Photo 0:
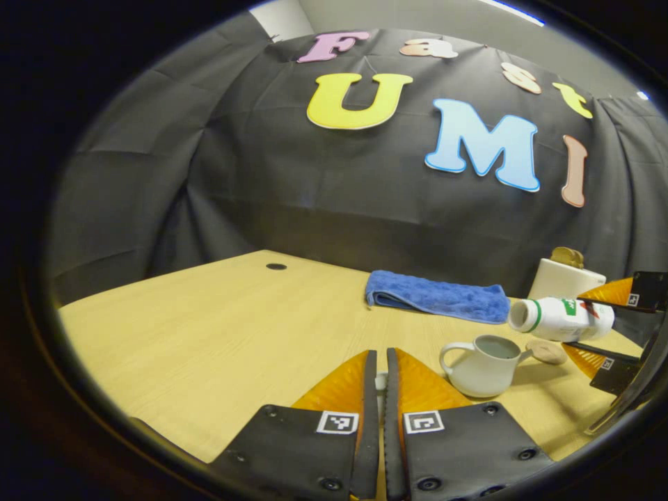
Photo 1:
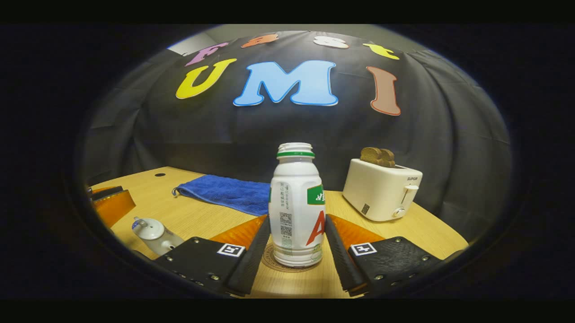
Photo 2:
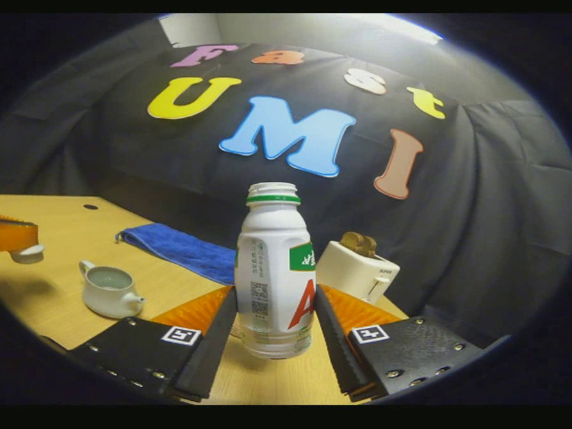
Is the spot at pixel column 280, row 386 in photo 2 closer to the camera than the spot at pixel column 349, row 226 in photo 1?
nope

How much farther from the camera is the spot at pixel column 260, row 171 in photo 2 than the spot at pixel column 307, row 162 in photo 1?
489 millimetres

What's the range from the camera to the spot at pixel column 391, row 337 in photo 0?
312 millimetres

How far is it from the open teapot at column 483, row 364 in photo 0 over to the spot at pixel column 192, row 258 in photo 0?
951 millimetres

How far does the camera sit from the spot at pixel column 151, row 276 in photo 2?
304 millimetres

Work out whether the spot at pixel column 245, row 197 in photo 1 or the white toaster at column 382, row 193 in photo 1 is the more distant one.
the spot at pixel column 245, row 197 in photo 1

